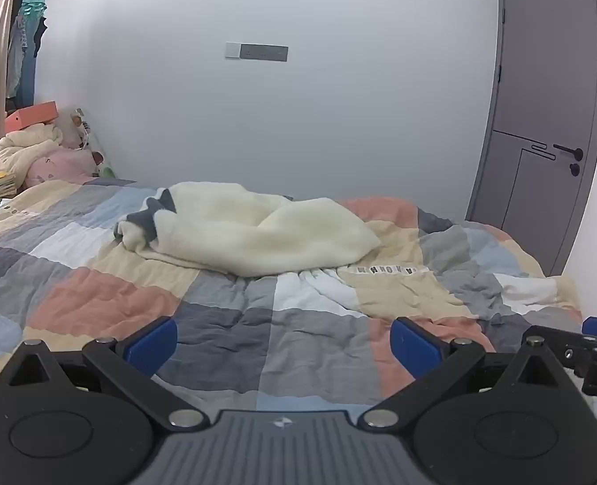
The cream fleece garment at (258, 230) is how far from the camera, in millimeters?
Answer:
618 millimeters
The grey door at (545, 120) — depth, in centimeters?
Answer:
115.7 centimeters
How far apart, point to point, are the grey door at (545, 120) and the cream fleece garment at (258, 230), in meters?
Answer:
1.458 meters
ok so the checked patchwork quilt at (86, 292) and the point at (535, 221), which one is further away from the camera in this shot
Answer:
The point at (535, 221)
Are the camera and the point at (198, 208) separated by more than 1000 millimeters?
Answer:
No
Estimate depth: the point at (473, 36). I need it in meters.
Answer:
1.503 meters
